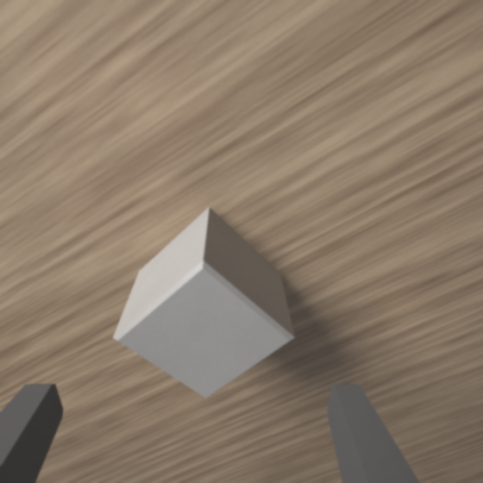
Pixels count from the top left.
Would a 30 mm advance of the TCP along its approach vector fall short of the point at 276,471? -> yes
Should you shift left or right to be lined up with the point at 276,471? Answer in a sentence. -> From the hand's current position, the point at 276,471 is to the right.
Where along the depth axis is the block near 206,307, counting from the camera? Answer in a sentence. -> Looking through the camera, the block near 206,307 is about 105 mm away.
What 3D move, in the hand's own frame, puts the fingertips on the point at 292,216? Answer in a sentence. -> Relative to the jaws and in their own frame, the point at 292,216 is 34 mm to the right, 35 mm up and 52 mm forward.
